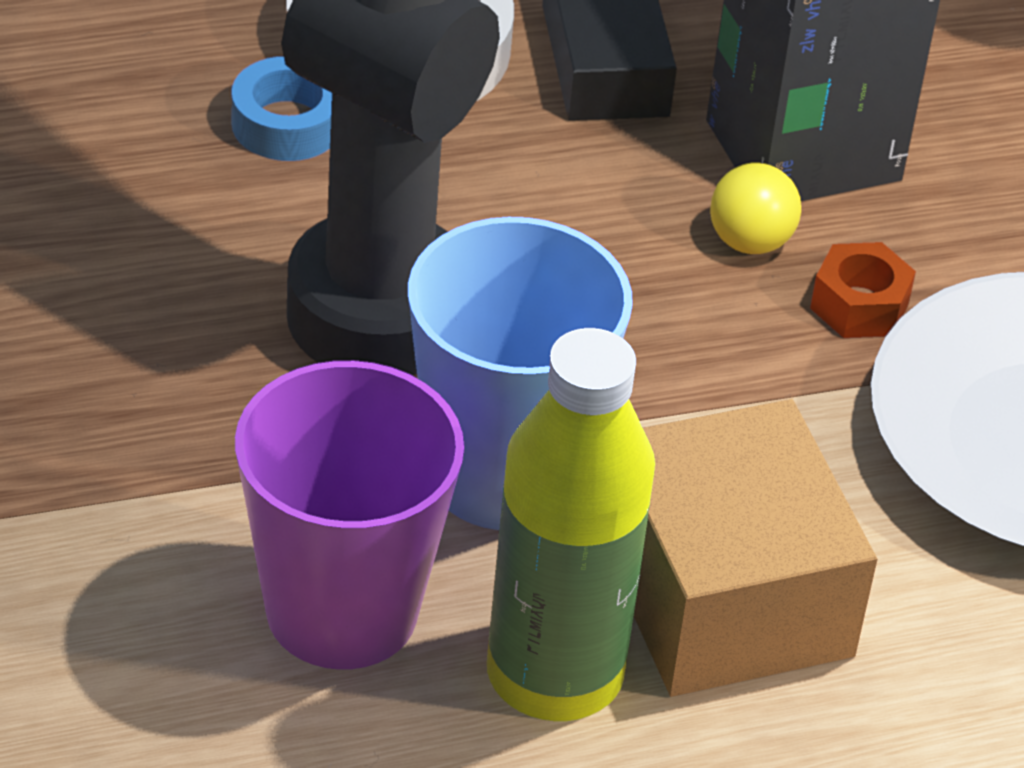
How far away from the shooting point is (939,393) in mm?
1344

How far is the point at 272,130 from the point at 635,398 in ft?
0.701

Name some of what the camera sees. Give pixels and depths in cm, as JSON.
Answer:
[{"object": "box", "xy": [611, 58], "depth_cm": 144.8}, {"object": "bottle", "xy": [571, 535], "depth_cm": 114.1}]

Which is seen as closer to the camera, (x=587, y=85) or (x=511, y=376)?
(x=511, y=376)

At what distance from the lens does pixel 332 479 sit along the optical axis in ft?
4.069

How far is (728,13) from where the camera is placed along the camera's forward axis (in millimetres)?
1415

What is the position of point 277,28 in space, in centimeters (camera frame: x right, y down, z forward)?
(-11.1, -16.8, 149.5)

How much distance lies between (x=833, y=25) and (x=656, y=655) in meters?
0.299

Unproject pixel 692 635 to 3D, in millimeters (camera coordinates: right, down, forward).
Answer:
(69, 96, 1204)

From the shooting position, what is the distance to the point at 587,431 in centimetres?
112.0

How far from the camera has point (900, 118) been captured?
1.418 meters

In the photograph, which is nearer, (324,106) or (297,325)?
(297,325)

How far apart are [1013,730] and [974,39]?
16.60 inches

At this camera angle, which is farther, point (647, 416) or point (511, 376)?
point (647, 416)

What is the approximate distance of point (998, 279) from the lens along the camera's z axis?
137.2cm

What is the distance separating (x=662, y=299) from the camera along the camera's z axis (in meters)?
1.384

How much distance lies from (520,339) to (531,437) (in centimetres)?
16.4

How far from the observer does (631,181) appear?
143.6 centimetres
